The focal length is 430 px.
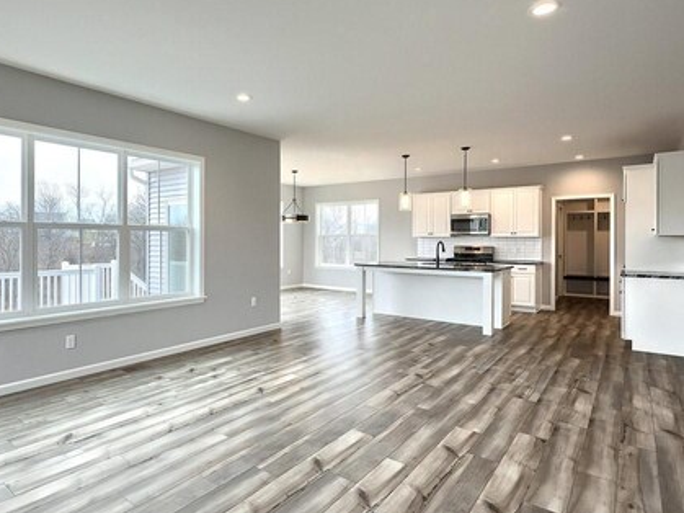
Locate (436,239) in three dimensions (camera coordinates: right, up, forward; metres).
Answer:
(1.94, 0.38, 9.48)

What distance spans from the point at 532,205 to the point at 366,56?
5867 mm

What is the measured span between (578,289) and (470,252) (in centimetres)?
305

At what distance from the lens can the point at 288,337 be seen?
573cm

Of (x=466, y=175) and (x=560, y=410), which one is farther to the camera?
(x=466, y=175)

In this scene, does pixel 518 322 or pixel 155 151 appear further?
pixel 518 322

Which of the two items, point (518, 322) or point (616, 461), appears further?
point (518, 322)

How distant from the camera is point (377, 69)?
3.64 meters

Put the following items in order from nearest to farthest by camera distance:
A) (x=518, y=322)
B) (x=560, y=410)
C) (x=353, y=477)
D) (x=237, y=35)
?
(x=353, y=477), (x=237, y=35), (x=560, y=410), (x=518, y=322)

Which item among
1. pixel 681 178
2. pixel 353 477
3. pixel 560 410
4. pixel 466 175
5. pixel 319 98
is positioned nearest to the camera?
pixel 353 477

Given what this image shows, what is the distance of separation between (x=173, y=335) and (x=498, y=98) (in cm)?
425

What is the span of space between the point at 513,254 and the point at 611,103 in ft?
14.1

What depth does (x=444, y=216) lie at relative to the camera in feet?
29.7

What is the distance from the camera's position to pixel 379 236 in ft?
33.9

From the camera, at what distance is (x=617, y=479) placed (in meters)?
2.59

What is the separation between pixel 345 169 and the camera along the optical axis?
8697 mm

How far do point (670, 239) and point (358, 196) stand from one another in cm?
610

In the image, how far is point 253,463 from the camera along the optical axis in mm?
2518

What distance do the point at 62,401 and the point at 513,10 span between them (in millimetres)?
4273

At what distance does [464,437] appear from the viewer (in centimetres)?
300

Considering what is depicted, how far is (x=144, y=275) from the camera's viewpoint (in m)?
4.56

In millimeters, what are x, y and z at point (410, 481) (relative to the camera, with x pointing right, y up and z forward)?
(350, -1202, 2430)

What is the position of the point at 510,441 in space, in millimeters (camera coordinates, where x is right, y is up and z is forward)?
(1053, -1183, 2969)
